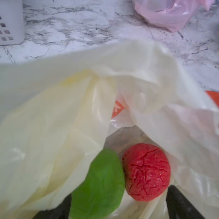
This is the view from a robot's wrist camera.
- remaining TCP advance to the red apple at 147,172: 39 millimeters
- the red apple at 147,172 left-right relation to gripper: right
